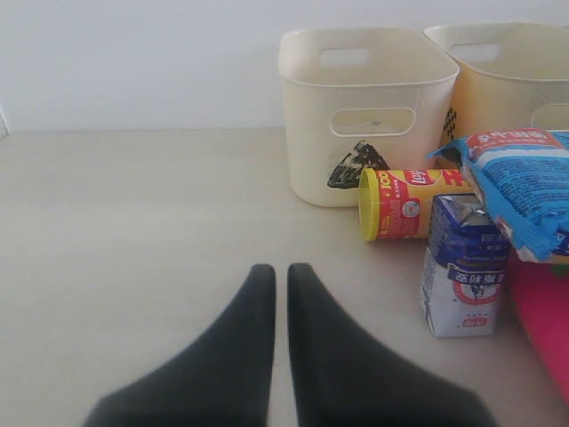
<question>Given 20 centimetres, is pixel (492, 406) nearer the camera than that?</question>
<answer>Nope</answer>
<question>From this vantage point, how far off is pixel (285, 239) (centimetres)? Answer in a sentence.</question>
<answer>Pixel (285, 239) is at a depth of 46 centimetres.</answer>
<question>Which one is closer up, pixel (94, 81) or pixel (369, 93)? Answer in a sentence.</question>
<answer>Of pixel (369, 93) and pixel (94, 81), the one nearer the lens is pixel (369, 93).</answer>
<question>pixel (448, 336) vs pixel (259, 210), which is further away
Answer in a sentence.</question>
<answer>Comparing pixel (448, 336) with pixel (259, 210), the object at greater depth is pixel (259, 210).</answer>
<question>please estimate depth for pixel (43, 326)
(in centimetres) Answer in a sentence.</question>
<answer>The distance from the camera to pixel (43, 326) is 37 centimetres.</answer>
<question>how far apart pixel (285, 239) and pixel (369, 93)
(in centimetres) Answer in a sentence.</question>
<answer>The segment joining pixel (285, 239) and pixel (369, 93) has a length of 17 centimetres.</answer>
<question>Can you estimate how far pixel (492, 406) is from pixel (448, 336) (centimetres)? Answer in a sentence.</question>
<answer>The segment joining pixel (448, 336) and pixel (492, 406) has a length of 6 centimetres.</answer>
